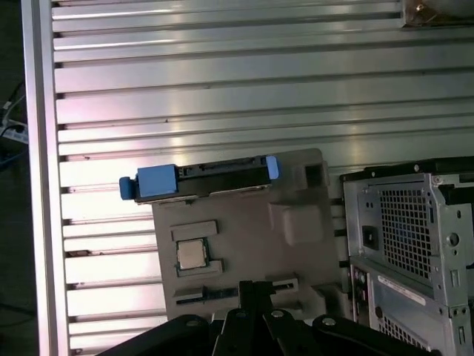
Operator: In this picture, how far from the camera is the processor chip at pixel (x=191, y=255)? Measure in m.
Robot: 0.348
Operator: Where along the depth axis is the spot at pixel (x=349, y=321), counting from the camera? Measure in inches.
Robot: 4.3
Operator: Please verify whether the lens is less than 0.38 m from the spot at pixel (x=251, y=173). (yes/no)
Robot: Yes
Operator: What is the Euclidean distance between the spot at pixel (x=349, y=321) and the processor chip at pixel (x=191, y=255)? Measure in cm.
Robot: 25.8
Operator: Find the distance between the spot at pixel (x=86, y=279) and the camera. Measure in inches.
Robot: 14.2
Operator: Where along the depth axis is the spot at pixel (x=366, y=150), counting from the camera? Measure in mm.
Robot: 375
